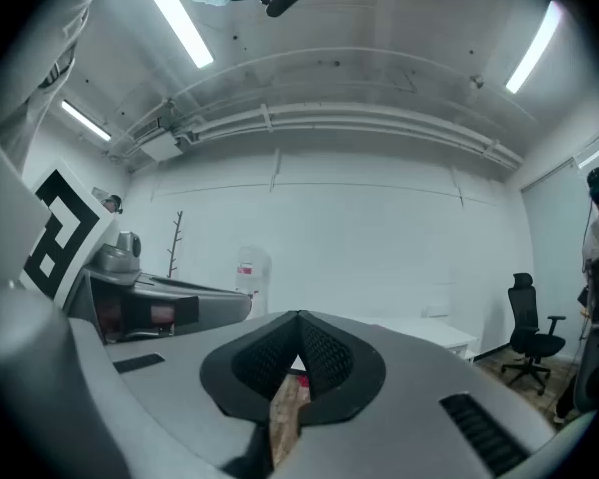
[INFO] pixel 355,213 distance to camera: 1.50 meters
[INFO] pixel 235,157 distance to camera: 1.94 meters
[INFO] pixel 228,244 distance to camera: 1.66 meters
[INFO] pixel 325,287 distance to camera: 1.40 meters
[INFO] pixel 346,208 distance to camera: 1.53 meters
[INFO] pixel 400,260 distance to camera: 1.33 meters
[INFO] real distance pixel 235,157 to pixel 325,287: 2.09 meters
